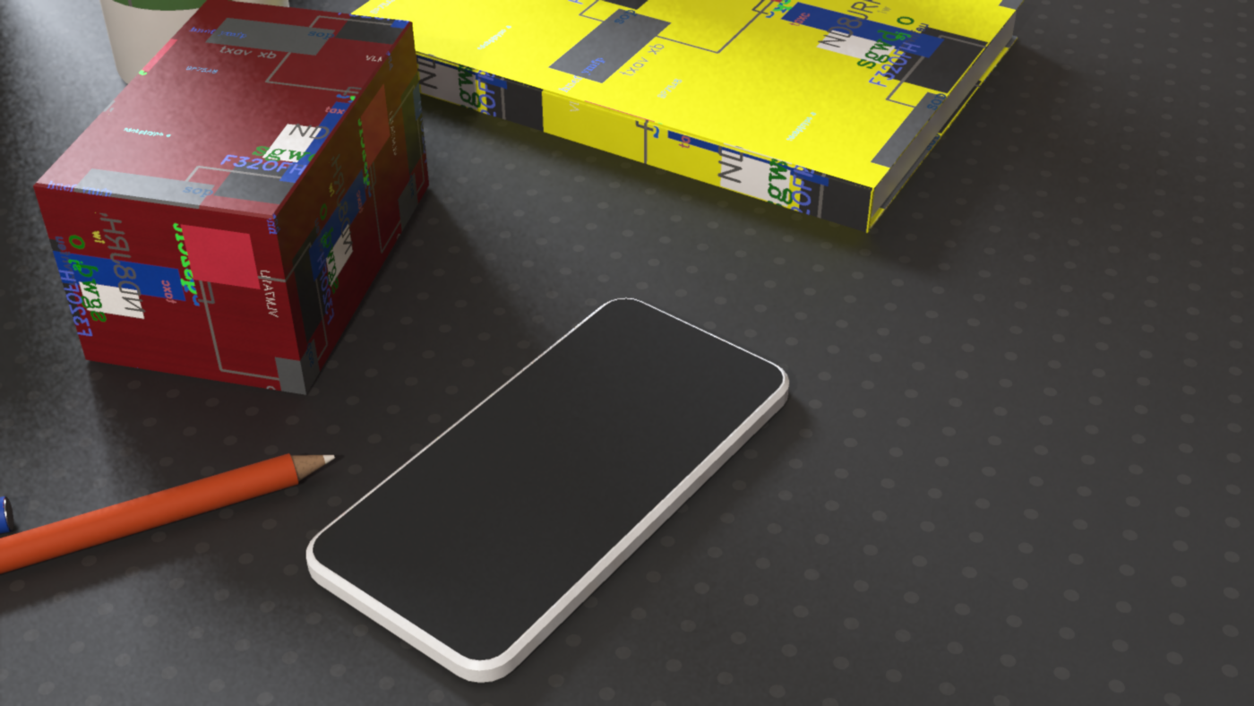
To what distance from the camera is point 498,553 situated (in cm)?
43.0

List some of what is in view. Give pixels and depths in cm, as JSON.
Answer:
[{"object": "phone", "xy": [545, 486], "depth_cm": 45.0}, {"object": "box", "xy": [240, 193], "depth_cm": 45.6}]

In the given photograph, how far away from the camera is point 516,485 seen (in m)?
0.451

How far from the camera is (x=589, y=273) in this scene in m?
0.542

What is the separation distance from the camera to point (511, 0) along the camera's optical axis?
0.658 metres

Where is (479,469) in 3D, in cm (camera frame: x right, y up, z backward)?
(-4.4, -3.5, -45.5)

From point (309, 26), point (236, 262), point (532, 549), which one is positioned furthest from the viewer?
point (309, 26)

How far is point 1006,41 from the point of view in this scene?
66.3 cm

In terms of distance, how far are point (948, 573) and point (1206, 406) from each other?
11.7cm

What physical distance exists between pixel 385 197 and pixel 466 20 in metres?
0.138

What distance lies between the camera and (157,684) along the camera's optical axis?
40.6cm

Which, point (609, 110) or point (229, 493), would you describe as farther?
point (609, 110)

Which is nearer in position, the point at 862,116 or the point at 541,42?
the point at 862,116

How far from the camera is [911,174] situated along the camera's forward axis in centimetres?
58.8

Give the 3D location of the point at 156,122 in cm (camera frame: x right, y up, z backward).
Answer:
(-15.0, 7.3, -48.7)

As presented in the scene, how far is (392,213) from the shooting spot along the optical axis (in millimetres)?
548

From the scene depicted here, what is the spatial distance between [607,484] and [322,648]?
3.71 inches

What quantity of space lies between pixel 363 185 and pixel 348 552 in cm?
14.1
